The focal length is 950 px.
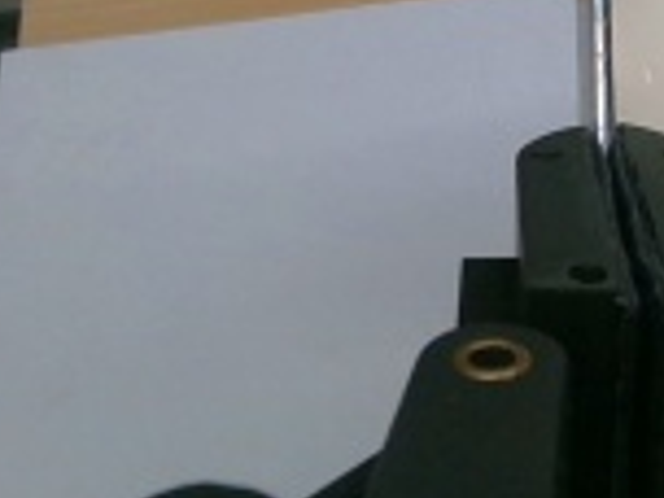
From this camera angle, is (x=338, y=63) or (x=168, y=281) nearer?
(x=168, y=281)

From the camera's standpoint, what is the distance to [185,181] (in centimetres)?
34.9

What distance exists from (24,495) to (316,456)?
0.08 metres

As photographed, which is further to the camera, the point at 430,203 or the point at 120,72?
the point at 120,72

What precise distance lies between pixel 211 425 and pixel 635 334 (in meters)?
0.22

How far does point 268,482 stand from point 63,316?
0.293 feet

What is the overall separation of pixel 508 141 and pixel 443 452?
299mm

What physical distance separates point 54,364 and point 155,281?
38 millimetres

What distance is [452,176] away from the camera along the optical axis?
34.1 centimetres

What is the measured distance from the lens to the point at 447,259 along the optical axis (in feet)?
1.04

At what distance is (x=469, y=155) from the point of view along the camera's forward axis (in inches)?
13.71

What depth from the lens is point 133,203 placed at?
34.5cm

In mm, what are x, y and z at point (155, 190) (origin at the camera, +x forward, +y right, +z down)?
(347, -60, -21)

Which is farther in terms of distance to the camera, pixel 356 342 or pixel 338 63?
pixel 338 63

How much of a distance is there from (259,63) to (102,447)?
171 mm

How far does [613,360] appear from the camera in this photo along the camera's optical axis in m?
0.08

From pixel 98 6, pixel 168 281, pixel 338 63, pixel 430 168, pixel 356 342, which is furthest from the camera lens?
pixel 98 6

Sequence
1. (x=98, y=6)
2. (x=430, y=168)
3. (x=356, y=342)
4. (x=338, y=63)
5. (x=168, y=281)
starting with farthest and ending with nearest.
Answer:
(x=98, y=6)
(x=338, y=63)
(x=430, y=168)
(x=168, y=281)
(x=356, y=342)

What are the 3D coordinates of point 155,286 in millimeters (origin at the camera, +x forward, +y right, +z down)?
(320, -54, 11)

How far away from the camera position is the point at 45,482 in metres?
0.28

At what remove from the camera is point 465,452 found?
0.207ft

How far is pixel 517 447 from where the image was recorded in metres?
0.06

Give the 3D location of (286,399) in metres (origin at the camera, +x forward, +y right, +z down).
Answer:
(0.288, -0.012, 0.043)
